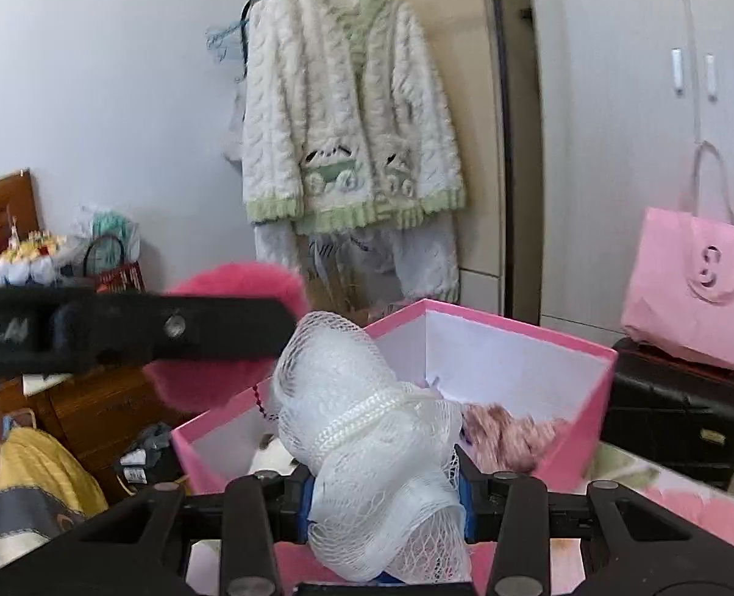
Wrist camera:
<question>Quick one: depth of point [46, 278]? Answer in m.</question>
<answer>0.977 metres</answer>
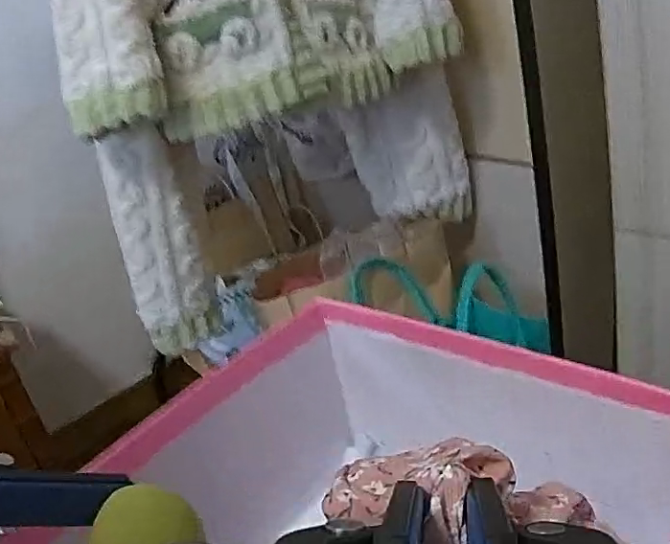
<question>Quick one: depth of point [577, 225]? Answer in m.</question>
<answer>1.172 metres</answer>
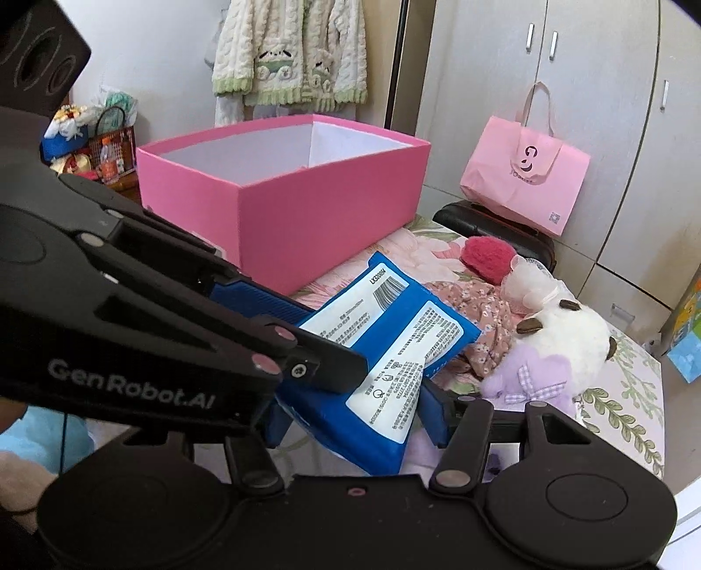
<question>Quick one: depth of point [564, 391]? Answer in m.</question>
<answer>0.158 metres</answer>
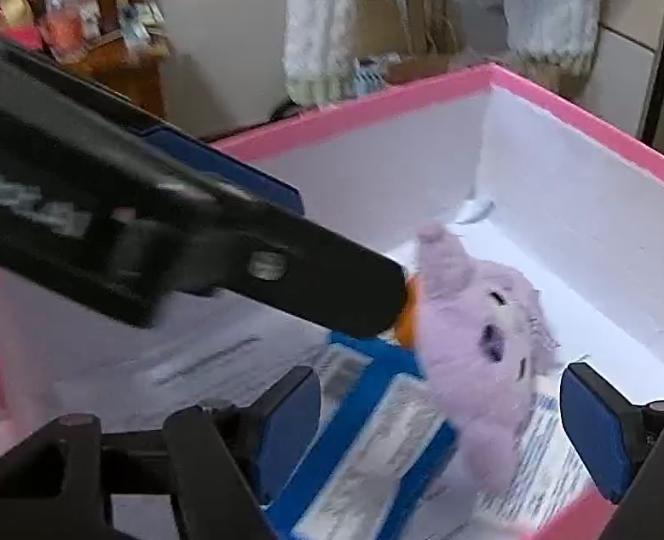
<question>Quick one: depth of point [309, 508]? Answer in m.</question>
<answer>0.244 metres</answer>
